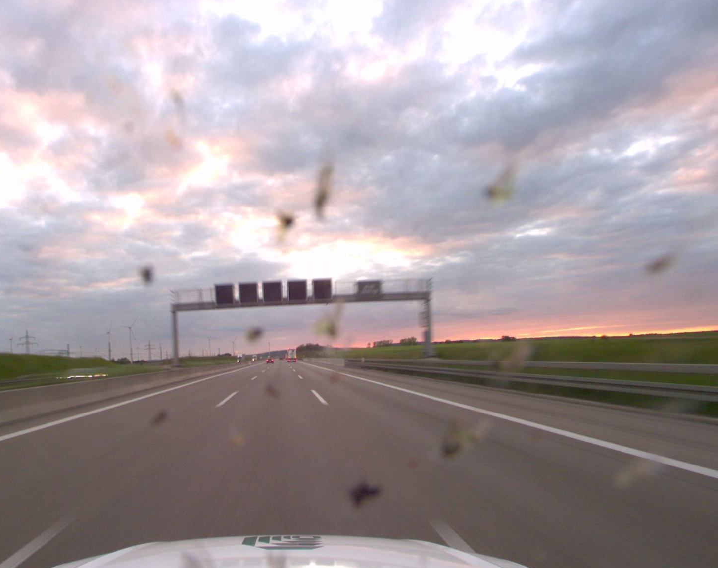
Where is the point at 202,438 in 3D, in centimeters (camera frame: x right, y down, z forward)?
(-320, 306, 911)

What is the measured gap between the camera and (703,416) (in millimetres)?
11576

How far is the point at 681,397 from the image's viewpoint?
1166 centimetres

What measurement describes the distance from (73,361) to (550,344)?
220 ft

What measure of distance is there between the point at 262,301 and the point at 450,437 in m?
28.2

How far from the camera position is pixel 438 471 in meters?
6.52

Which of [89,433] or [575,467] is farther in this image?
[89,433]

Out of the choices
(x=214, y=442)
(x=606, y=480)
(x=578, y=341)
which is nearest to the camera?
(x=606, y=480)

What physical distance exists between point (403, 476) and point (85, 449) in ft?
19.0

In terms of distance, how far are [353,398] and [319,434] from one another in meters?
8.94

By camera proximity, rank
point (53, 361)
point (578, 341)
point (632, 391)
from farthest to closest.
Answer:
point (53, 361) > point (578, 341) > point (632, 391)

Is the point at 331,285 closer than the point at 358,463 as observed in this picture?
No

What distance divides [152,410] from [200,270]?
21.6m

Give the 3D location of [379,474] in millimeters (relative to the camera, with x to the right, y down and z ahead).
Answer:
(259, 2526, 6370)

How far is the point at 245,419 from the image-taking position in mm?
11929

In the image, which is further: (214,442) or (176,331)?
(176,331)

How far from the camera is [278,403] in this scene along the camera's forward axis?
16628mm

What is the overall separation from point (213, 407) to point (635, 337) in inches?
603

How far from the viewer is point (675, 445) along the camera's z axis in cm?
869

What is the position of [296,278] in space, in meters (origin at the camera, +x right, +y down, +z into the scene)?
(-4.90, -0.44, 36.19)

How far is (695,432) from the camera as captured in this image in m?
10.1

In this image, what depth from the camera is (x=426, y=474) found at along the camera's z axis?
6387 millimetres

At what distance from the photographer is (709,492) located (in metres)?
5.79
